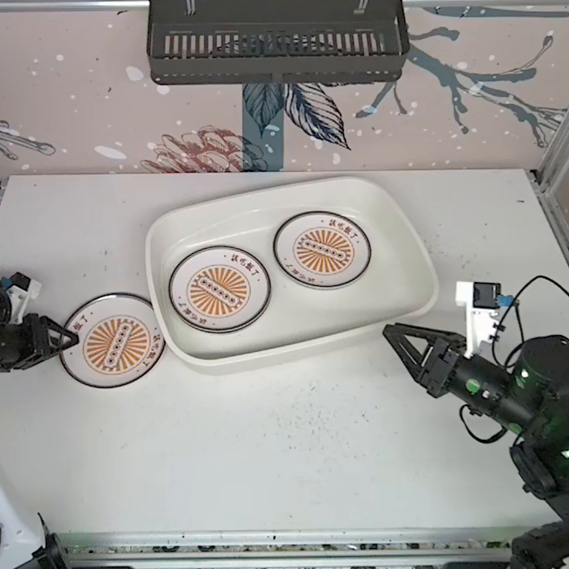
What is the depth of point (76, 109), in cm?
115.1
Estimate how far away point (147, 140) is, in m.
1.22
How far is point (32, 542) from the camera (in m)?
0.64
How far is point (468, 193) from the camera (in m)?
1.21
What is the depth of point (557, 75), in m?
1.08
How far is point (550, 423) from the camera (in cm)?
60.3
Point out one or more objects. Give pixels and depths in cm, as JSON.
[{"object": "black hanging wire basket", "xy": [190, 39], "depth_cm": 95.4}]
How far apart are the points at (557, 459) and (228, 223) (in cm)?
65.9
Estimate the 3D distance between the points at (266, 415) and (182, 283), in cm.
27.4
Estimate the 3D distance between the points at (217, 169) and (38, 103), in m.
0.39
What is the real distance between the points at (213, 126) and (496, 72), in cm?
54.9
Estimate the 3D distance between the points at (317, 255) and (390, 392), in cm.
28.2
